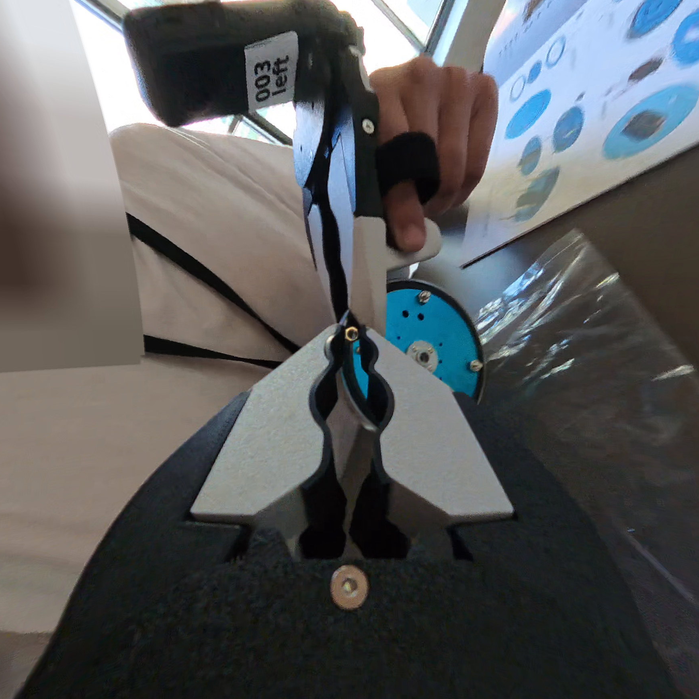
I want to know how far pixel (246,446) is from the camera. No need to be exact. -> 0.08 m
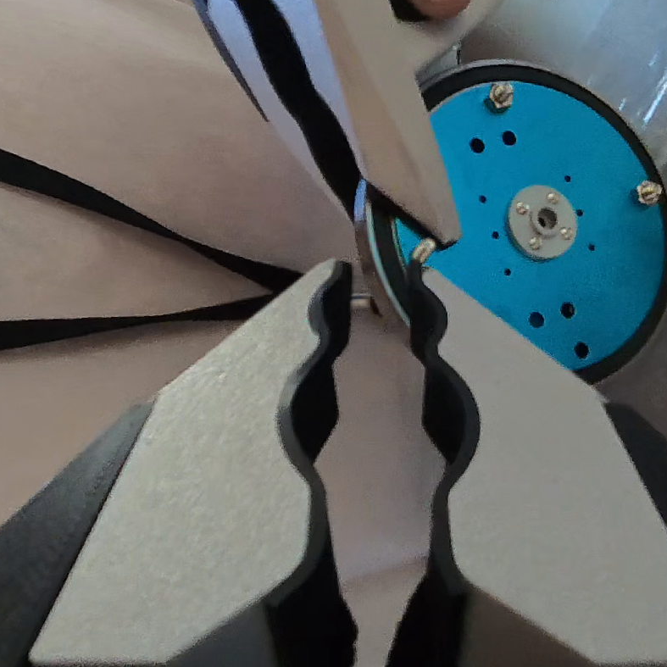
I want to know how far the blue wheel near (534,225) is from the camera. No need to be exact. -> 0.17 m
